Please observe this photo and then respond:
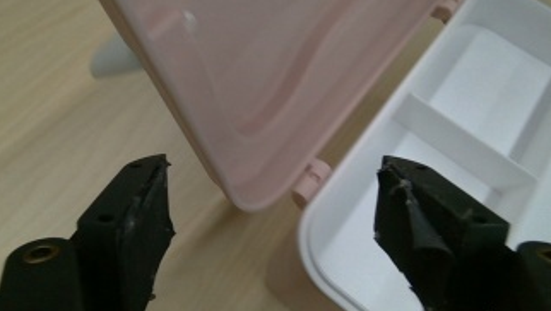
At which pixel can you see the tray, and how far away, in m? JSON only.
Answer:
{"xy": [481, 122], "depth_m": 0.355}

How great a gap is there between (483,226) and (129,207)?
2.68 inches

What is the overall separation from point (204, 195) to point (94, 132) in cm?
10.5

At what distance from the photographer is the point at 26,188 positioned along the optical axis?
26.3 centimetres

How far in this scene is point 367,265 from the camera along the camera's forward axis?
0.28 m

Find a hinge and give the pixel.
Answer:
(308, 180)

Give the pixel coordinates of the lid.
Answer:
[283,36]

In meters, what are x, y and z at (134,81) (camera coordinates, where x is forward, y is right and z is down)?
(0.319, -0.125, -0.066)

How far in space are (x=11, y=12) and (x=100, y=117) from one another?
14.5 cm

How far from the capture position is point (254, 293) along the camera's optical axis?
265 millimetres

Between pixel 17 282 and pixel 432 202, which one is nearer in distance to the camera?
pixel 17 282

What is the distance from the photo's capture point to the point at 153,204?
0.268 ft

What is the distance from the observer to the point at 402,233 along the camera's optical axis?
87 millimetres

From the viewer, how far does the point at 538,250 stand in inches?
2.72

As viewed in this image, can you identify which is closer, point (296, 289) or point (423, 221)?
point (423, 221)

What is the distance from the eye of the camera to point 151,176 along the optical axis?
0.09m

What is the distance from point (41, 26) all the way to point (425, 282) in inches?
14.85

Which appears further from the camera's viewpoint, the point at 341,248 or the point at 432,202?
the point at 341,248

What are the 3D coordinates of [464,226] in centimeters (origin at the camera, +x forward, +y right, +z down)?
(7.2, 3.5, 1.3)

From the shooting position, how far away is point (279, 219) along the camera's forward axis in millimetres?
291
